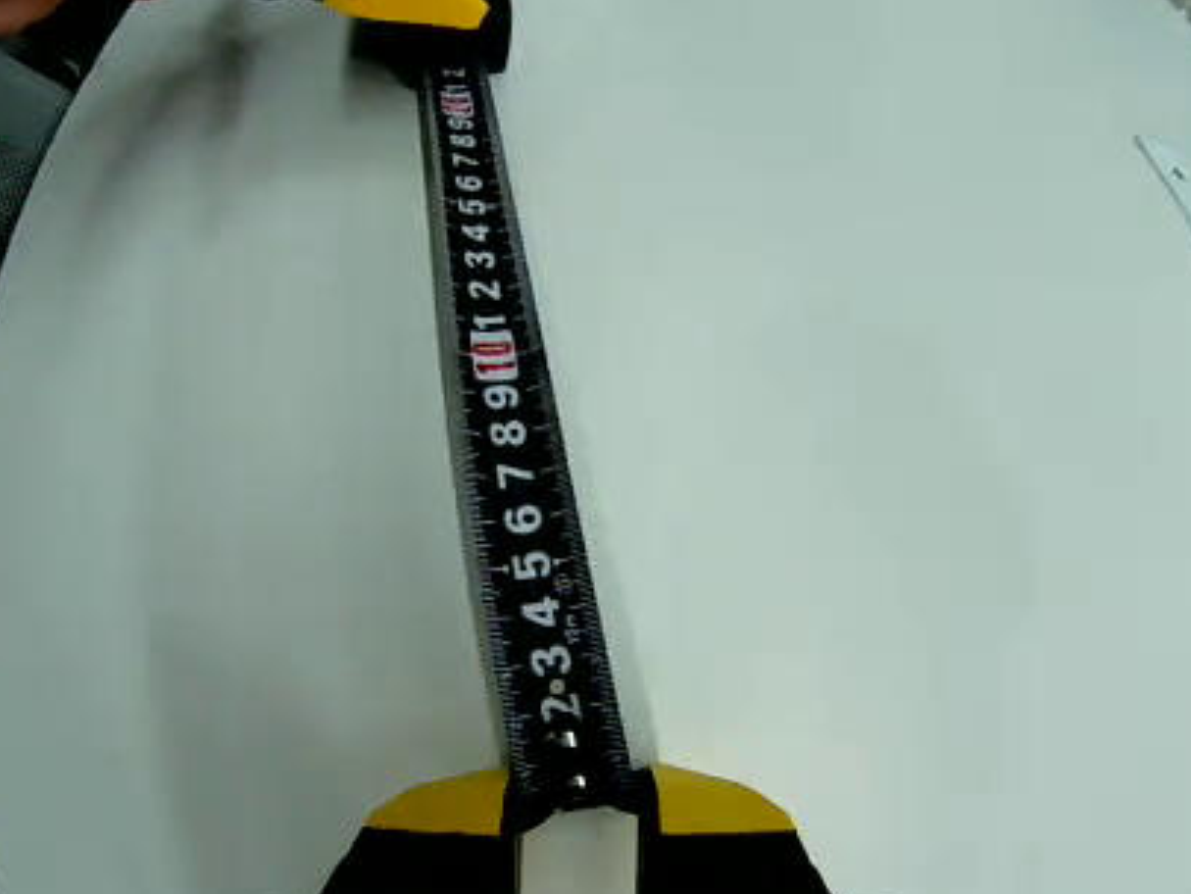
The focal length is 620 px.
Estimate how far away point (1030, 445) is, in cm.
14.9
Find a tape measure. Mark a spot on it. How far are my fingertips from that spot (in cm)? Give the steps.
Where the fingertips would meet: pixel (599, 745), depth ≈ 12.5 cm
Tape measure: pixel (536, 610), depth ≈ 11.7 cm
Forward = object depth − fingertip depth = 11.7 − 12.5 = -0.8 cm
Right of the fingertips ≈ -1.3 cm
Down from the fingertips ≈ -3.3 cm
Distance = √(forward² + right² + down²) = √((-0.8)² + (-1.3)² + (-3.3)²) = 3.6 cm
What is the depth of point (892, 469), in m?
0.147
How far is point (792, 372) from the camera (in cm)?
15.5
